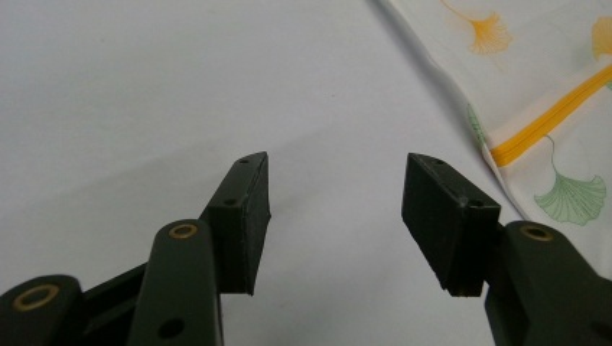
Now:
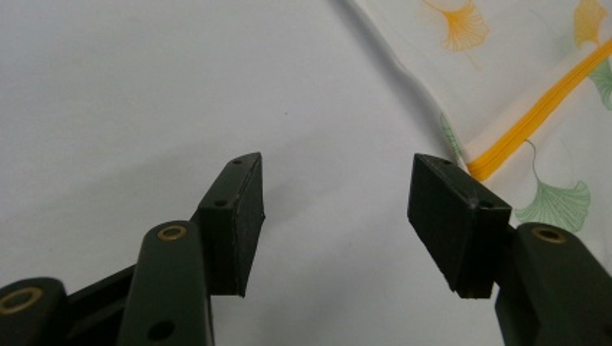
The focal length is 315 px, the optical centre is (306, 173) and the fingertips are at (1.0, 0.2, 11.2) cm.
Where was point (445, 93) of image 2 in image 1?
[472, 88]
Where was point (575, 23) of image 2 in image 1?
[593, 37]
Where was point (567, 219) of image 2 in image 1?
[584, 208]
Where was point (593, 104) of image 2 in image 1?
[610, 110]
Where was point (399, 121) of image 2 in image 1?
[428, 110]
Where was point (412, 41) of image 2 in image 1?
[442, 43]
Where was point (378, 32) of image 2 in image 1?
[412, 34]
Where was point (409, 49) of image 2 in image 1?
[439, 50]
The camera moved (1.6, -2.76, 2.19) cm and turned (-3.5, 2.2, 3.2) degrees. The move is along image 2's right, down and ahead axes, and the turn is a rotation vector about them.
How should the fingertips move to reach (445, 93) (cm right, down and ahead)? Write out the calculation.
In image 1: (472, 88)
Lens distortion: small
With the camera's turn undone = (472, 88) rotated by (3.5, -2.2, -3.2) degrees = (454, 60)
Disparity in y = 60 - 93 = -33 px
Pixels from centre = 60 - 173 = -113 px
Depth = (focal length * move down - pixels from centre * move ahead) / disparity = (315 * (-2.76) - (-113) * 2.19) / (-33) = (-869.4 - (-247.47)) / (-33) = -621.93 / (-33) = 18.8 cm
Right of the camera = (x - centre x) * depth / focal length = (445 - 306) * 18.8 / 315 = 8.3 cm
Down from the camera = (y - centre y) * depth / focal length = (93 - 173) * 18.8 / 315 = -4.8 cm
From the fingertips = (right, down, depth) - fingertips = (8.3, -4.8, 18.8) - (1.0, 0.2, 11.2) = (7.3, -5.0, 7.6) cm
Is that point where the fingertips would close? no
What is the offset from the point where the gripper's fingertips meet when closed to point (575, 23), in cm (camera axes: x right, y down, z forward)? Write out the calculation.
In image 1: (593, 37)
Lens distortion: small
With the camera's turn undone = (593, 37) rotated by (3.5, -2.2, -3.2) degrees = (571, 3)
Disparity in y = 3 - 23 = -20 px
Pixels from centre = 3 - 173 = -170 px
Depth = (focal length * move down - pixels from centre * move ahead) / disparity = (315 * (-2.76) - (-170) * 2.19) / (-20) = (-869.4 - (-372.3)) / (-20) = -497.1 / (-20) = 24.9 cm
Right of the camera ~ 21.5 cm
Down from the camera ~ -12.0 cm
From the fingertips = (right, down, depth) - fingertips = (21.5, -12.0, 24.9) - (1.0, 0.2, 11.2) = (20.5, -12.2, 13.7) cm
Is that point where the fingertips would close? no
